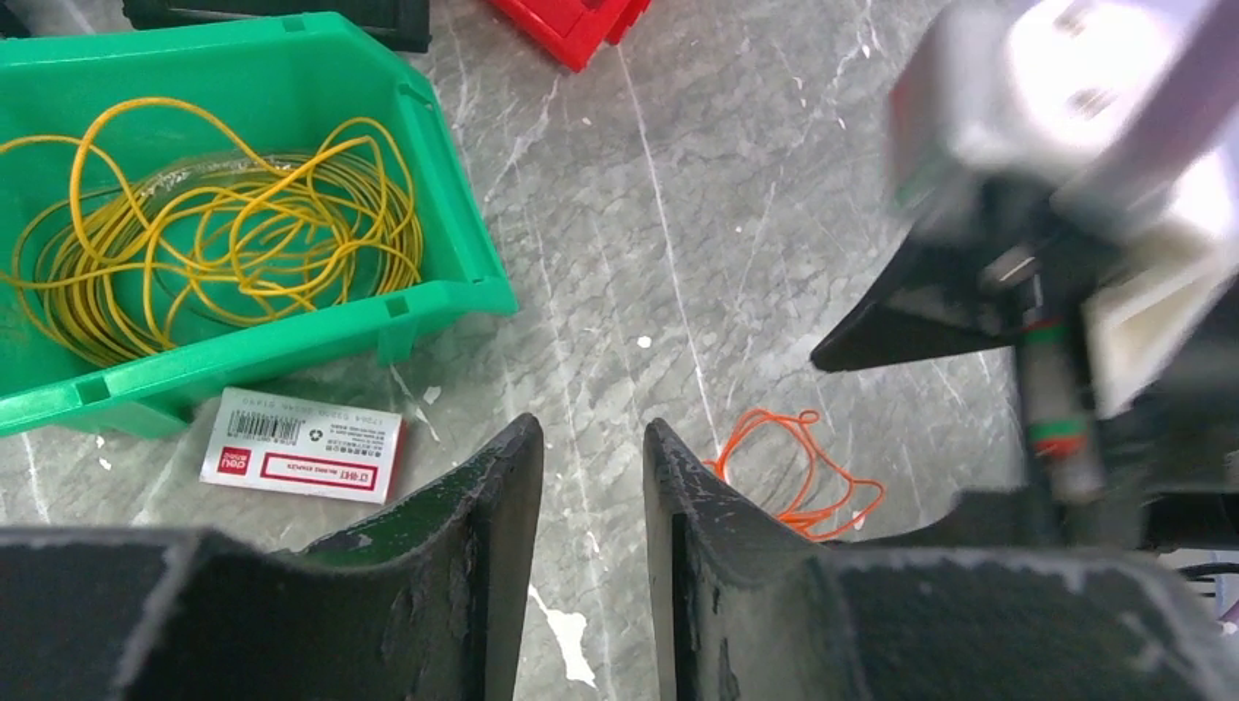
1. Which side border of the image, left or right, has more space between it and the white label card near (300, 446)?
right
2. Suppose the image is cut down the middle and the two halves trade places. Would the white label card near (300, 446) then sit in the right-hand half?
yes
